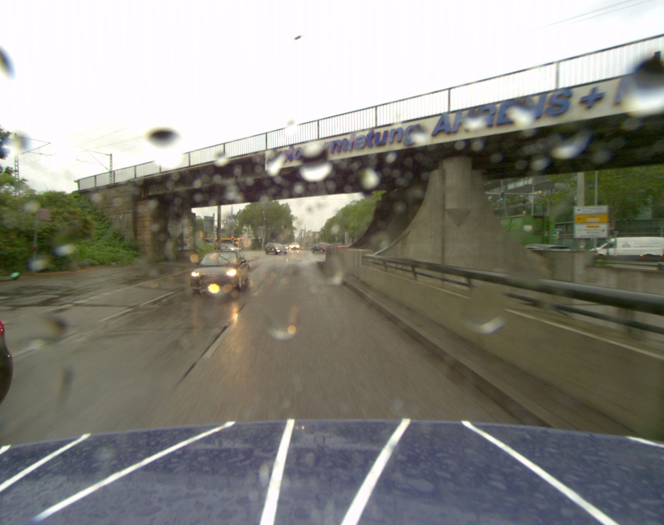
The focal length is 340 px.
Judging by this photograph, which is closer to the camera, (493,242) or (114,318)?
(114,318)

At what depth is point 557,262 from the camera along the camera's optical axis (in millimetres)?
14376

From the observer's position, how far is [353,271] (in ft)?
43.9

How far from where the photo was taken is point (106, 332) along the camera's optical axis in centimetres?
671

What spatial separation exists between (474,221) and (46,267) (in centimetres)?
1906

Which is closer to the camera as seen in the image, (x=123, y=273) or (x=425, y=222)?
(x=425, y=222)

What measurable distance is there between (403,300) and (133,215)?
23797 mm

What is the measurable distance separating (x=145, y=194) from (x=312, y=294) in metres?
20.2

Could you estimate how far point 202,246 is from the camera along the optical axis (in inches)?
1532

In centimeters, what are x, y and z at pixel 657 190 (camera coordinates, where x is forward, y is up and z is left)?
(4333, 827, -3646)

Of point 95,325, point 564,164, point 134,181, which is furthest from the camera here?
point 134,181

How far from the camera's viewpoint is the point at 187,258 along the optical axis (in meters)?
30.2

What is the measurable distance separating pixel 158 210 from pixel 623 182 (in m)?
49.8

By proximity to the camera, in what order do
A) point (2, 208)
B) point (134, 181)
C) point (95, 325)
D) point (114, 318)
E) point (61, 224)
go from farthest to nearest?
point (134, 181)
point (61, 224)
point (2, 208)
point (114, 318)
point (95, 325)

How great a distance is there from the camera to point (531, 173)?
19.7 meters

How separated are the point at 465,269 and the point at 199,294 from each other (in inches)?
398

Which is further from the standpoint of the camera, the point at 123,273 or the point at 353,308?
the point at 123,273

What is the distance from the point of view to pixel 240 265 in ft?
40.2

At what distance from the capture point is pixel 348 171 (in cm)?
1852

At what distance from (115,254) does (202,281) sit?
14.7 metres

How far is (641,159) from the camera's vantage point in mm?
17660

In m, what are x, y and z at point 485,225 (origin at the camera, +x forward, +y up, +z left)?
(14.12, 1.46, -5.86)

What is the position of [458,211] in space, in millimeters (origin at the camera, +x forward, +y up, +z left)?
(13718, 1965, -4740)
